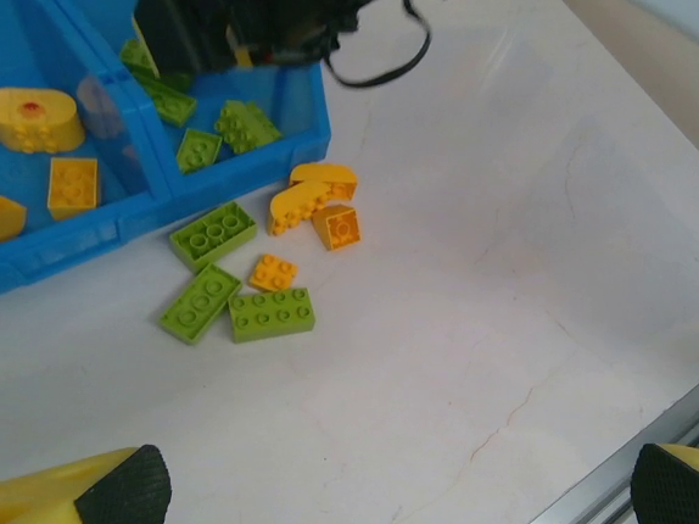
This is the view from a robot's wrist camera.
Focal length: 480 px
- Should the yellow brick at [74, 179] go left or right if it is to be horizontally centred in this photo?
- right
- To place the blue tray at [147, 194] at the small orange brick at [274, 273], which direction across the image would it travel, left or right?
- right
- Would the fingertips go beyond being level with the blue tray at [147, 194] if the gripper moved 10 cm the way it points?
- no
- On screen, must the small orange brick at [274, 273] move down or up to reach the yellow brick at [74, 179]?
- up
- Relative to the blue tray at [147, 194], is the small orange brick at [274, 273] up or down in the image?
- down
